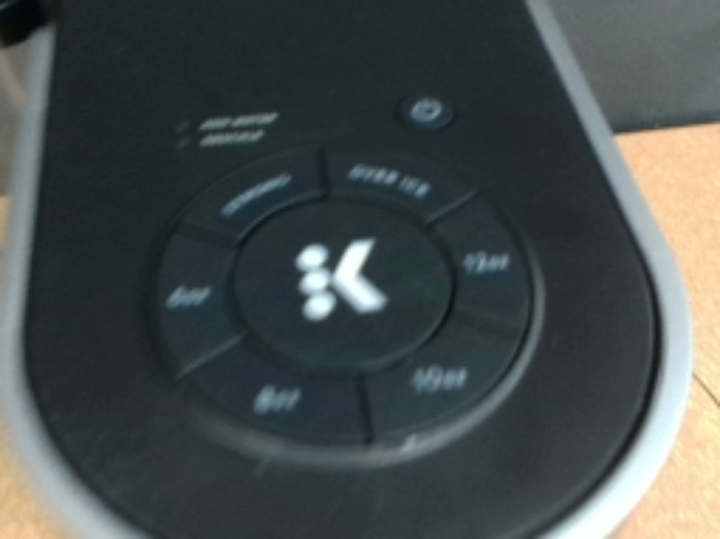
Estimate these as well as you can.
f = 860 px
Query: Let me know the depth of pixel (385,119). In centimetres, please. Format: JSON
Result: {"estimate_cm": 17.7}
Query: Let me know the depth of pixel (537,100). In centimetres, please. Format: JSON
Result: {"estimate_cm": 18.1}
Query: Let me know the depth of pixel (80,156). In centimetres, please. Format: JSON
Result: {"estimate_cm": 17.2}
